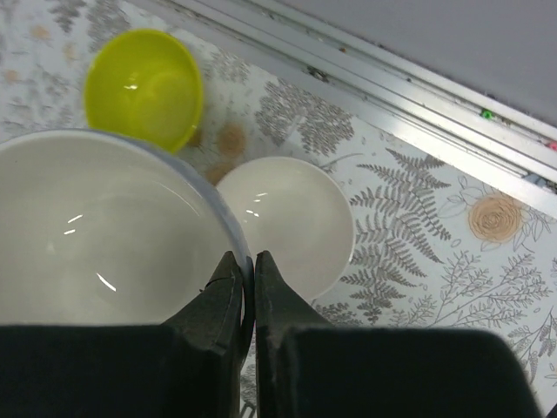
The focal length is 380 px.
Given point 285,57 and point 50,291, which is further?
point 285,57

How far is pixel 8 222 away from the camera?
14.4cm

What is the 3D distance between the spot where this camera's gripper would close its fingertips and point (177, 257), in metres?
0.042

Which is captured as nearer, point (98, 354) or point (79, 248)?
point (98, 354)

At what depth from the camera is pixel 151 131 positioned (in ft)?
1.185

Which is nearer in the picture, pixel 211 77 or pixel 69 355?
pixel 69 355

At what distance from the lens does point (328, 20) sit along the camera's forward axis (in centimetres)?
34.7

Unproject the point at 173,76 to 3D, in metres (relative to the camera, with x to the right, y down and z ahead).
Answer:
(-0.100, -0.126, 0.351)

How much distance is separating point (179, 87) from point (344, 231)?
0.666 ft

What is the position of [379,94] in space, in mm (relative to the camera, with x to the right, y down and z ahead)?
(89, -102, 344)

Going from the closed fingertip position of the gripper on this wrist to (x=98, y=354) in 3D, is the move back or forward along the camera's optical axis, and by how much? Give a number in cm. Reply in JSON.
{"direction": "back", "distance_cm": 11.7}

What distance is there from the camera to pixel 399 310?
13.54 inches

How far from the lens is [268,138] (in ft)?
1.153

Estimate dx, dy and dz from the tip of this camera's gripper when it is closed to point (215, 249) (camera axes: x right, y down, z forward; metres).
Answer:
(-0.016, -0.003, 0.011)

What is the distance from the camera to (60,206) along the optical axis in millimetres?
154

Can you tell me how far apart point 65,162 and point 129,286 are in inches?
2.62

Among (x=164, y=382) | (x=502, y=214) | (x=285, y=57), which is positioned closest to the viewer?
(x=164, y=382)

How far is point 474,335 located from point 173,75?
36.4 cm

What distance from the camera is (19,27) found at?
0.386m

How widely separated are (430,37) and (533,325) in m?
0.258

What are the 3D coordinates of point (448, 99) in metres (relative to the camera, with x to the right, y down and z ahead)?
(0.147, -0.095, 0.338)

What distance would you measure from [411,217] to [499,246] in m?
0.074

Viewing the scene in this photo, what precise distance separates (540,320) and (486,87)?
0.201 metres

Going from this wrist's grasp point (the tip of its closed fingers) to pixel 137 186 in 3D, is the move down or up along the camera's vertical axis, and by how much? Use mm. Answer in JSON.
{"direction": "up", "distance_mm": 29}

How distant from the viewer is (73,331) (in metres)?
0.033

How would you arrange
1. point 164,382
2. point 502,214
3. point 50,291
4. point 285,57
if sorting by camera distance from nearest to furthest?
point 164,382
point 50,291
point 502,214
point 285,57

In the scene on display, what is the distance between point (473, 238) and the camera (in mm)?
330
